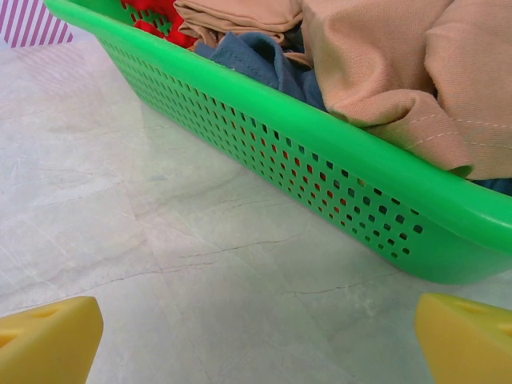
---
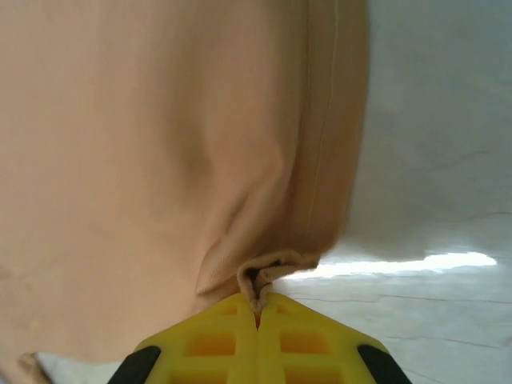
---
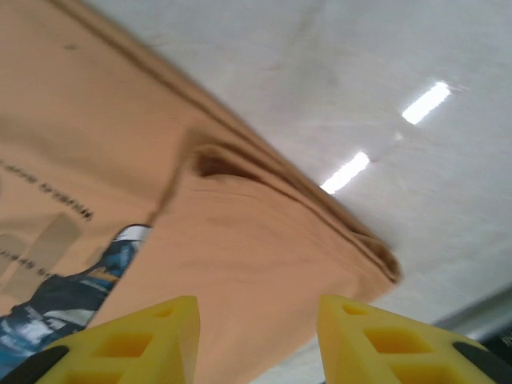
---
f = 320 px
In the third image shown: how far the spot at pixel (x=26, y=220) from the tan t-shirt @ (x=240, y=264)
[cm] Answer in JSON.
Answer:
{"result_cm": 13.2}
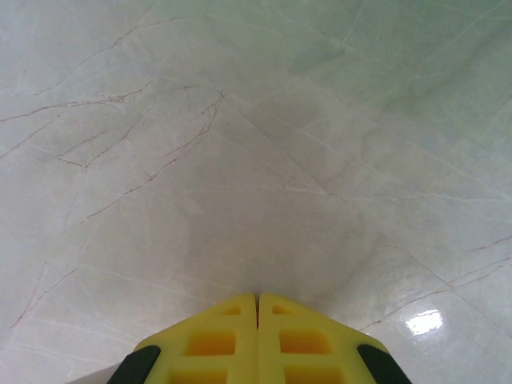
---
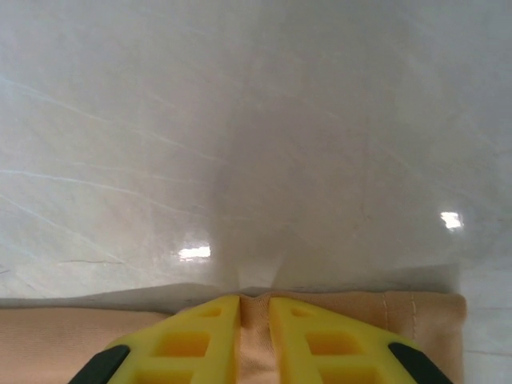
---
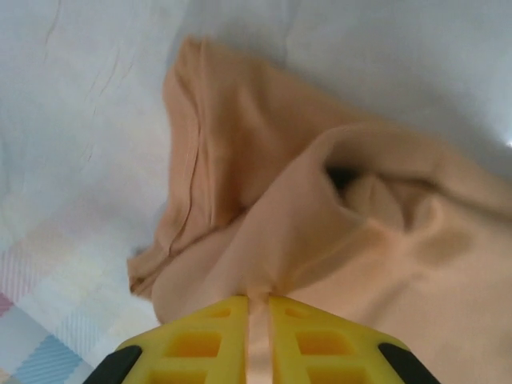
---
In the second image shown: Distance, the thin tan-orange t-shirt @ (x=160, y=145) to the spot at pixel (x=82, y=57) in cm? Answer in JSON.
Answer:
{"result_cm": 4.3}
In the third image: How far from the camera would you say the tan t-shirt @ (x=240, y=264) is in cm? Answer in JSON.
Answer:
{"result_cm": 18.8}
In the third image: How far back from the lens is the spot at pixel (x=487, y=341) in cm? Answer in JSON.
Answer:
{"result_cm": 20.0}
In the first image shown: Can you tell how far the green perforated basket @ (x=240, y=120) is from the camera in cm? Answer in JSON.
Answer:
{"result_cm": 16.0}
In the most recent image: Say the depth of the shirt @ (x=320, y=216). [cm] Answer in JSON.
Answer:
{"result_cm": 9.4}
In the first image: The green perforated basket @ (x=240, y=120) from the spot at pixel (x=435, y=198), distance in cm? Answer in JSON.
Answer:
{"result_cm": 10.0}
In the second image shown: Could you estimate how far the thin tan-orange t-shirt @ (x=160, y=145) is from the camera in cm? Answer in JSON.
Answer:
{"result_cm": 11.2}
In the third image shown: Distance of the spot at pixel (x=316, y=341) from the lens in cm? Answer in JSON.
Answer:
{"result_cm": 21.5}
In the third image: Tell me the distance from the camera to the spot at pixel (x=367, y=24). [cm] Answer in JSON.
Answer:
{"result_cm": 12.3}
